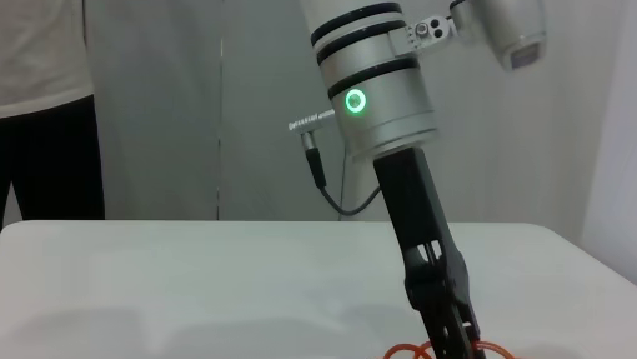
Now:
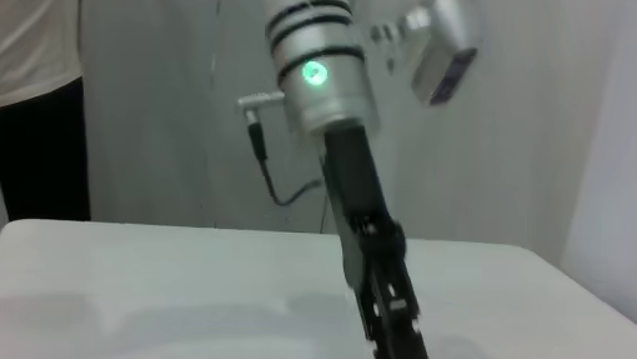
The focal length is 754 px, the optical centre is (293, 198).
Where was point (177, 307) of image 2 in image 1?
[179, 308]
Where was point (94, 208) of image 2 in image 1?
[108, 204]
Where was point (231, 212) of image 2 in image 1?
[249, 201]
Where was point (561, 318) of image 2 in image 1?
[581, 300]
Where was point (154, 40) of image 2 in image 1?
[161, 32]
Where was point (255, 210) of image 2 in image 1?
[273, 199]
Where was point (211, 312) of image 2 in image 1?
[214, 312]
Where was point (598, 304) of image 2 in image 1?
[621, 283]
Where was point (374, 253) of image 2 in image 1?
moved
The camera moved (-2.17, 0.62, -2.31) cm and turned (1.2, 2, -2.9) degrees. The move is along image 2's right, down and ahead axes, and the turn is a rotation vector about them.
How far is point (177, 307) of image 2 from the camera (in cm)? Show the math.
Match in image 1: (179, 308)
Lens distortion: small
Without the rotation = (179, 308) rotated by (-1.2, -2, 2.9) degrees = (146, 318)
Parallax in x = 146 − 177 = -31 px
Pixels from centre = 146 − 293 = -147 px
Depth = (focal length × move right − pixels from centre × move ahead) ÷ parallax = (754 × (-2.17) − (-147) × (-2.31)) ÷ (-31) = (-1636.18 − 339.57) ÷ (-31) = -1975.75 ÷ (-31) = 63.7 cm
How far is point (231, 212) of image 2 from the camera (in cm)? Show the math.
Match in image 1: (249, 201)
Lens distortion: small
Without the rotation = (249, 201) rotated by (-1.2, -2, 2.9) degrees = (222, 214)
Parallax in x = 222 − 231 = -9 px, too small to triangulate
Depth ≈ 191.9 cm
